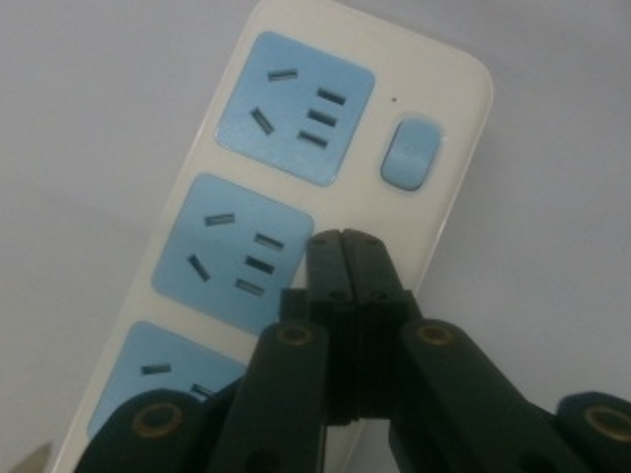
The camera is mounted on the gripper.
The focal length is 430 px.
(1) Could you work out the distance between the surface at x=4, y=30 and the surface at x=127, y=44 in m? A rough figure will do. Leave out the unit.
Solution: 0.04
(2) the depth at the surface at x=127, y=44 in m? A rough figure will do. Leave out the unit.
Solution: 0.15
(3) distance from the surface at x=630, y=190 to the surface at x=306, y=54 in m? A rough figure will do. Leave out the unit.
Solution: 0.11
(4) When you look at this picture and think about how far things are from the camera, which would you say is nearer, the surface at x=42, y=243 or the surface at x=306, y=54?
Solution: surface at x=306, y=54
(5) In this photo, does the surface at x=4, y=30 lie less than 0.24 metres from the point the shot was taken from?
Solution: Yes
(6) how far between the surface at x=513, y=205 and the surface at x=152, y=294
(Unit: m) A rough figure will do. Leave out the unit.
Solution: 0.11
(7) In this picture, how far from the camera is the surface at x=152, y=294 in m? A rough figure will do. Leave out the unit.
Solution: 0.11
(8) How far away does the surface at x=630, y=190 sit from the point where this was shot in m? A rough figure will do. Leave out the unit.
Solution: 0.14
